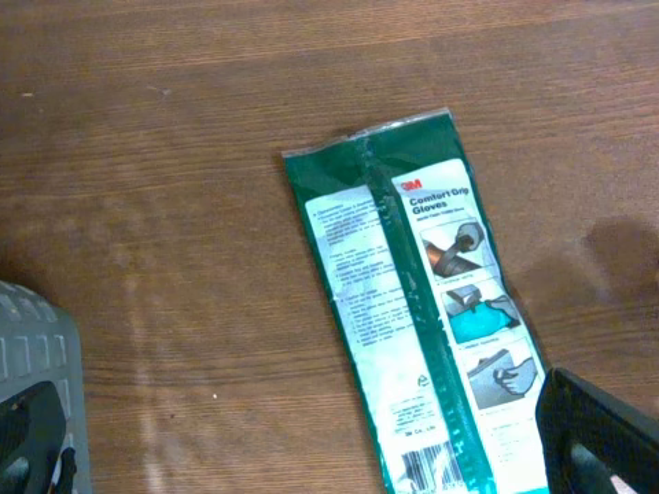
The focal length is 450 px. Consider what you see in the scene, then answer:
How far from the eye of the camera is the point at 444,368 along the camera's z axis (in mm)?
332

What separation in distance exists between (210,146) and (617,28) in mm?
351

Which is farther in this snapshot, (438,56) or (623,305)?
(438,56)

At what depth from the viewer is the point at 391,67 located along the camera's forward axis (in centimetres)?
38.1

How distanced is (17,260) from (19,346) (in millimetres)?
140

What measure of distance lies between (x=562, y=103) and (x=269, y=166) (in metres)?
0.24

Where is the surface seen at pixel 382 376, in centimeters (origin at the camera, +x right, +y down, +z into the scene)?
(3.8, 9.5, 33.2)

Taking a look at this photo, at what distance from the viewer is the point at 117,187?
1.190ft

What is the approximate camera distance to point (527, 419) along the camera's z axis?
329 millimetres

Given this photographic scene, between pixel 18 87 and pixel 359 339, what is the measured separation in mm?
371

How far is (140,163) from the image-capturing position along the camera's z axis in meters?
0.37

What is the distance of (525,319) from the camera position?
1.158 feet

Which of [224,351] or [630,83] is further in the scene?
[630,83]

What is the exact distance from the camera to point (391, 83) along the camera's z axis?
379 mm

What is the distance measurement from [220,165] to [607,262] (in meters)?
0.32

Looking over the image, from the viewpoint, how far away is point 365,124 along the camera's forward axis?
0.37 m

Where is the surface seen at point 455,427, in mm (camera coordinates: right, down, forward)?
(89, 129, 326)

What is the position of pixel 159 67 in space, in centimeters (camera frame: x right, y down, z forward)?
(-14.9, -15.8, 37.9)

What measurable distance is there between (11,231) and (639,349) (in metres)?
0.51

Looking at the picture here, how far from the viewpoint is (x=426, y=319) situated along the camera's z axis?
1.105ft

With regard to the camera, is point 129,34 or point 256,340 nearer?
point 256,340
